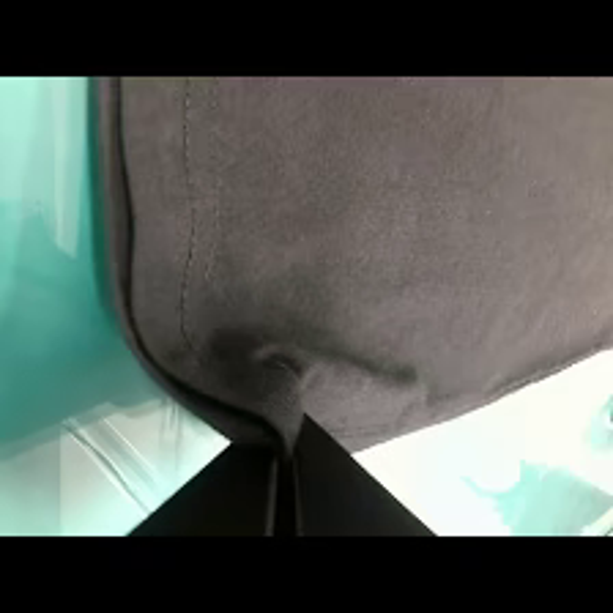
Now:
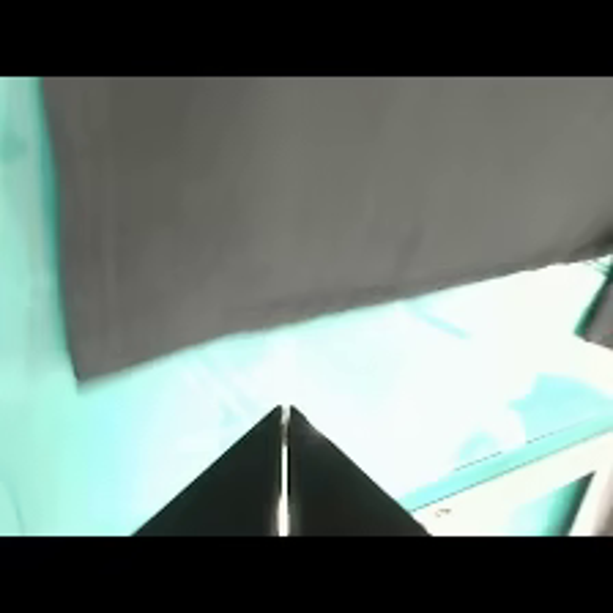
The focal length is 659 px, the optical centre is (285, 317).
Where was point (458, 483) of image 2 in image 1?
out of view
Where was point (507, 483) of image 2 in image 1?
out of view
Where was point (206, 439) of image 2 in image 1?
out of view
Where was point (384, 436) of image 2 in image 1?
out of view
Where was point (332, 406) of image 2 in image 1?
out of view
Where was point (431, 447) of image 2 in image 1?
out of view
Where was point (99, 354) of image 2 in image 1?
out of view
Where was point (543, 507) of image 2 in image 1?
out of view
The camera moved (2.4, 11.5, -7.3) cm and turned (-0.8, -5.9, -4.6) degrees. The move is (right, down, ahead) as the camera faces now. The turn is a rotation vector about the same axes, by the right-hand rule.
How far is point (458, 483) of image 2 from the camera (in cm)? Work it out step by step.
In image 1: out of view, so can't triangulate
Estimated depth ~ 51.3 cm
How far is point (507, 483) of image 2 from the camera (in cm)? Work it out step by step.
In image 1: out of view, so can't triangulate
Estimated depth ~ 55.7 cm
